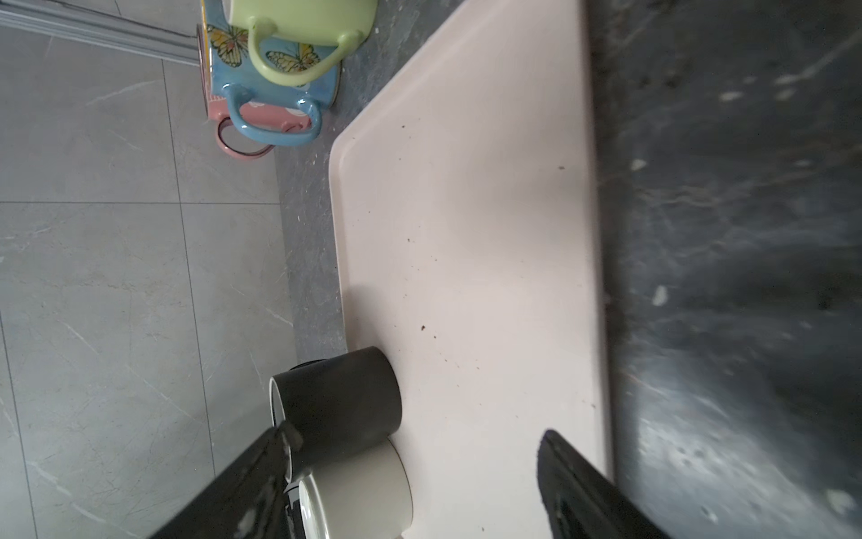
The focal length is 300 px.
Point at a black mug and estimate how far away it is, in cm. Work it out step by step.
Position in the image: (336, 397)
Edges: (284, 426), (400, 397)
Apparent size = √((400 - 284)² + (426 - 397)²) = 120 px
Real size ≈ 9.6 cm
Depth = focal length · real size / apparent size = 300 · 9.6 / 120 = 24.0 cm
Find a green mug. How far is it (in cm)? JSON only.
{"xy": [333, 23], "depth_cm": 23.1}
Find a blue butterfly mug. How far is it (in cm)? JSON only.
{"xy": [240, 85], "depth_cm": 27.6}
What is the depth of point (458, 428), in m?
0.208
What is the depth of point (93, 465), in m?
0.544
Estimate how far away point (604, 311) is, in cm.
12.2
